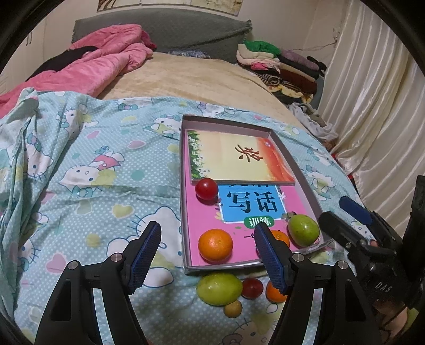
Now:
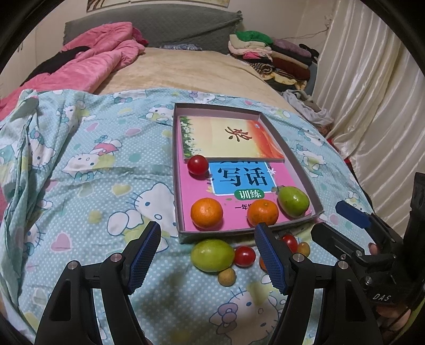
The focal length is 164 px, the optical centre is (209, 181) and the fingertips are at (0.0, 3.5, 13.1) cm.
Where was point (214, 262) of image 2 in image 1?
[221, 296]
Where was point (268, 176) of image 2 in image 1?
[278, 202]
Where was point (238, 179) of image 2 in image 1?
[248, 205]
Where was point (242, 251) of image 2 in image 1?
[250, 284]
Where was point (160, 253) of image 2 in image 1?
[165, 286]
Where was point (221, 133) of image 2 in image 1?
[231, 151]
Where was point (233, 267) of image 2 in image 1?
[239, 299]
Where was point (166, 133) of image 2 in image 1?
[172, 149]
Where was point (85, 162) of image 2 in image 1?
[84, 176]
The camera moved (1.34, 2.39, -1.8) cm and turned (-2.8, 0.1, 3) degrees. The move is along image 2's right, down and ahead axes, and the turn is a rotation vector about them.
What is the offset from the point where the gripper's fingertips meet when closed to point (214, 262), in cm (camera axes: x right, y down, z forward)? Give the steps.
Match in image 1: (221, 296)
Lens distortion: too large to triangulate
Estimated depth ≈ 15.9 cm
Right of the camera ≈ 0.6 cm
Down from the camera ≈ 8.6 cm
Offset = (right, down, depth) - fingertips = (0.6, 8.6, 15.9) - (0.0, 3.5, 13.1) = (0.6, 5.1, 2.8) cm
Would the fingertips close on that exact spot? no
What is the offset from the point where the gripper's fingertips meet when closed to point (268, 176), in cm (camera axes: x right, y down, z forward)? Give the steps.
Match in image 1: (278, 202)
Lens distortion: too large to triangulate
Estimated depth ≈ 28.0 cm
Right of the camera ≈ 10.6 cm
Down from the camera ≈ -0.9 cm
Offset = (right, down, depth) - fingertips = (10.6, -0.9, 28.0) - (0.0, 3.5, 13.1) = (10.6, -4.4, 14.9) cm
Would the fingertips close on that exact spot? no
